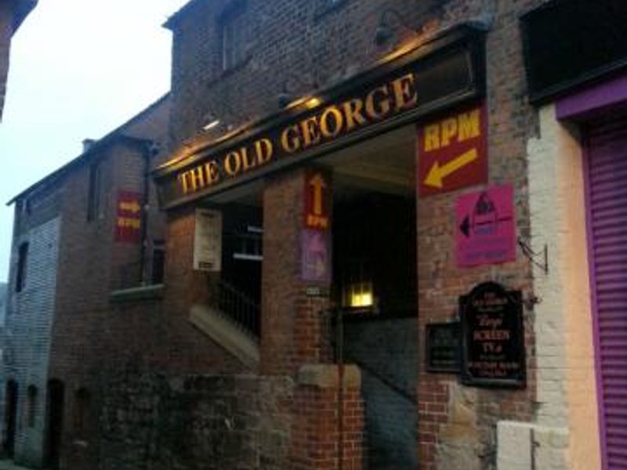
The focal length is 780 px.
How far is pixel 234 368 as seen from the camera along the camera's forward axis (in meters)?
9.91

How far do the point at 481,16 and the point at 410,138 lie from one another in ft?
5.26

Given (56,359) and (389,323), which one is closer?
(389,323)

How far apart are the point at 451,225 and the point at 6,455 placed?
16.7 m

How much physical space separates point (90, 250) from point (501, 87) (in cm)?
1199

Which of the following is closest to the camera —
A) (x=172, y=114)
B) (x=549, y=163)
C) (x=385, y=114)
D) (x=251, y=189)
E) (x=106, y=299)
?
(x=549, y=163)

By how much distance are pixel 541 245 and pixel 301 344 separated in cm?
353

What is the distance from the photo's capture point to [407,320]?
1061 centimetres

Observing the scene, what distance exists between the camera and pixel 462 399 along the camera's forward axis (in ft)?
21.8

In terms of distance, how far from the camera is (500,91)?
22.0 ft

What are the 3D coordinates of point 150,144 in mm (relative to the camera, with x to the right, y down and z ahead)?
(-3474, -1934, 16625)

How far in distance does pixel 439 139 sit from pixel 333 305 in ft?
15.6

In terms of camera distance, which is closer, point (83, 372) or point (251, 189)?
point (251, 189)

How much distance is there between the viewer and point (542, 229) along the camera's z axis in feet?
20.2

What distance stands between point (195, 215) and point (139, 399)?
3.10 m

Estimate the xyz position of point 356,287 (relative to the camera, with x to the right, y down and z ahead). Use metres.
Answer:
(0.69, 0.84, 12.40)

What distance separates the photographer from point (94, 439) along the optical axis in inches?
575

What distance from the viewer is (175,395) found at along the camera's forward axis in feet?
36.4

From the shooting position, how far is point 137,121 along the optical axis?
16797 mm

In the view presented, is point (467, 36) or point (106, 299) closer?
point (467, 36)

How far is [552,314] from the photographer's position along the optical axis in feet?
19.6

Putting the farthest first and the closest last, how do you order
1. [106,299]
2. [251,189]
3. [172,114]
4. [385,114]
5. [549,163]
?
[106,299] > [172,114] > [251,189] > [385,114] > [549,163]

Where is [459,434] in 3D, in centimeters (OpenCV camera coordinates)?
(124, 170, 663)
